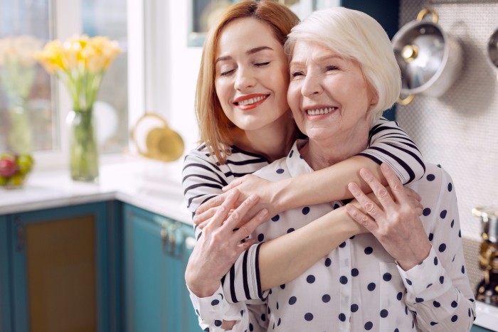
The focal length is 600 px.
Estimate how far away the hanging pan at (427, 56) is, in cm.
193.9
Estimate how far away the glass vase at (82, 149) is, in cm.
272.7
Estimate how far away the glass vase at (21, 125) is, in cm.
297.5
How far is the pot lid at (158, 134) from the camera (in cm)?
278.5
